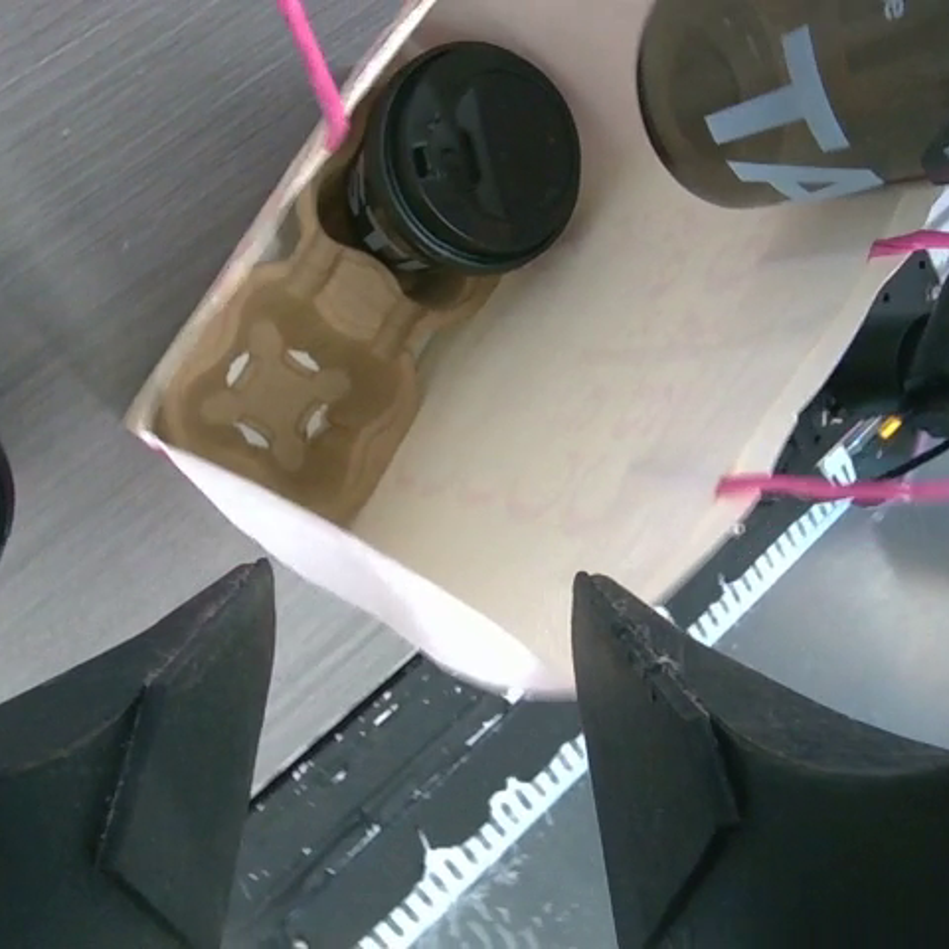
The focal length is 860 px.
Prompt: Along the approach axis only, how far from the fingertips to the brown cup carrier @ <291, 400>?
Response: Around 209 millimetres to go.

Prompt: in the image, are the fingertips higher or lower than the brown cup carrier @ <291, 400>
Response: In the image, the fingertips appear lower than the brown cup carrier @ <291, 400>.

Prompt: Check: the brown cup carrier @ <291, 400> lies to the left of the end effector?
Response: Yes

